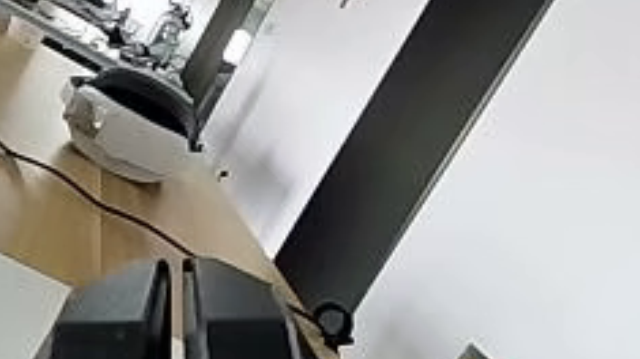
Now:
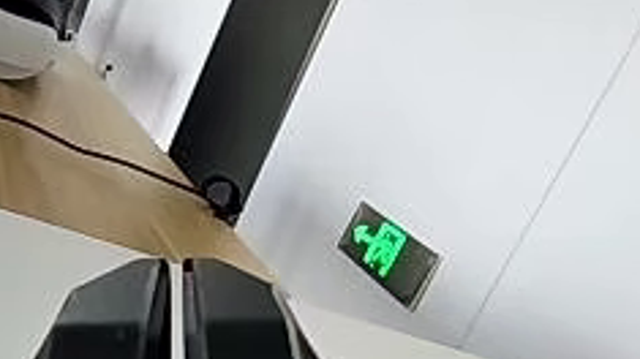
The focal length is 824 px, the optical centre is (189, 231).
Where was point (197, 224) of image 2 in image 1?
hidden
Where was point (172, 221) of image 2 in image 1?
hidden
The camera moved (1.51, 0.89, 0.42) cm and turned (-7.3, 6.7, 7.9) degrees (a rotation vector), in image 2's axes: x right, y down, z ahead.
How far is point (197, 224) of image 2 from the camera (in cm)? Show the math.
Match in image 1: hidden, so can't triangulate
Depth: about 66.3 cm
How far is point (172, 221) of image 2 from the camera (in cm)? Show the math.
Match in image 1: hidden, so can't triangulate
Depth: about 64.6 cm
